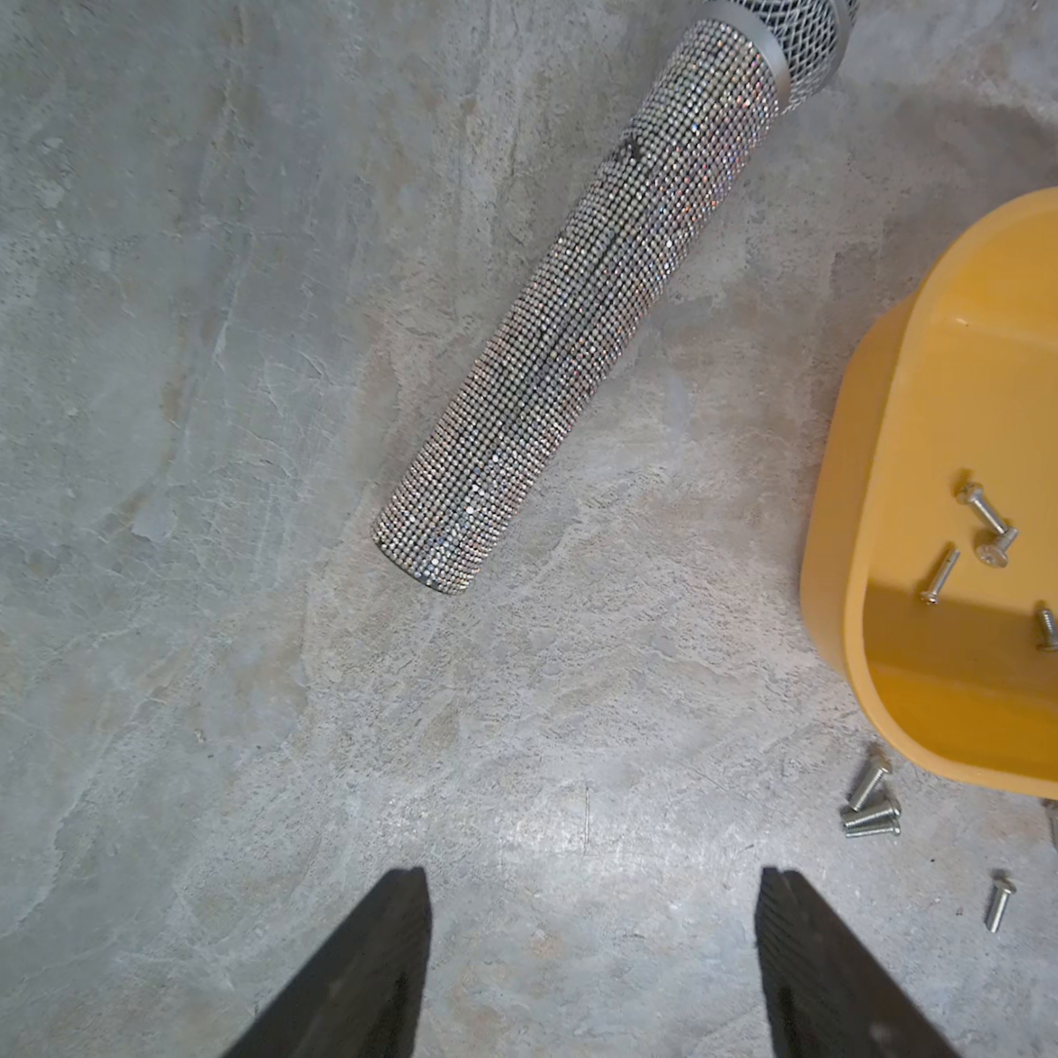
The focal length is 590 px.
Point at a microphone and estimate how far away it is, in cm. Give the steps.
Pixel: (758, 53)
Edge pixels: (559, 234), (654, 302)
Span in pixels = sqrt((654 - 559)^2 + (302 - 234)^2) = 117 px
Physical span: about 3.6 cm
Depth = focal length * physical span / span in pixels = 590 * 3.6 / 117 = 18.2 cm
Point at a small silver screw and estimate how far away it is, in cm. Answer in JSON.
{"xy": [1000, 883], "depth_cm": 25.5}
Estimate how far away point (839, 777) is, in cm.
24.7
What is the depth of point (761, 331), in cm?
22.5
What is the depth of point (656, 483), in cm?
22.9
